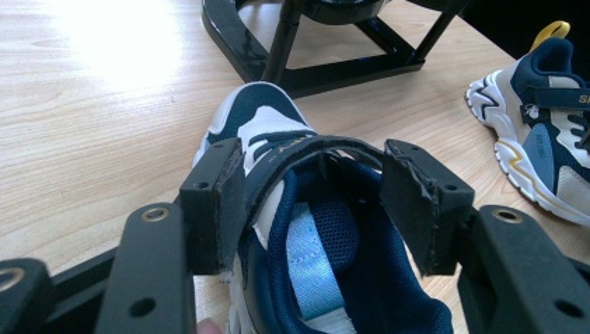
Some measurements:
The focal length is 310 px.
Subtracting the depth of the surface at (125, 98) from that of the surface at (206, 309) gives -69 mm.
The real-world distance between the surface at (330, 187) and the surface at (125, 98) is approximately 187 mm.
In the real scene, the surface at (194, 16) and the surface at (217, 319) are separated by 307 mm, point to point.
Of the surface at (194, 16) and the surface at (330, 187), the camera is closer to the surface at (330, 187).
